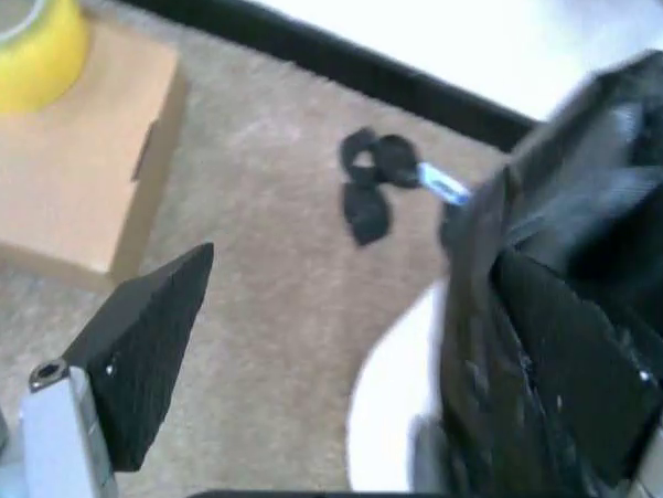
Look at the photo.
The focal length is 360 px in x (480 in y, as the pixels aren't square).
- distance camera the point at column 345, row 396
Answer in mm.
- 347 mm
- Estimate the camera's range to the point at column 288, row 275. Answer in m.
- 0.367 m
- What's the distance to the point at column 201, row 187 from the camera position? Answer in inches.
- 14.4 in
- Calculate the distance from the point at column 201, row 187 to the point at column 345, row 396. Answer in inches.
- 8.6 in
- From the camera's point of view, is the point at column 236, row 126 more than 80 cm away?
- No
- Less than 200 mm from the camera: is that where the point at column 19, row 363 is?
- No
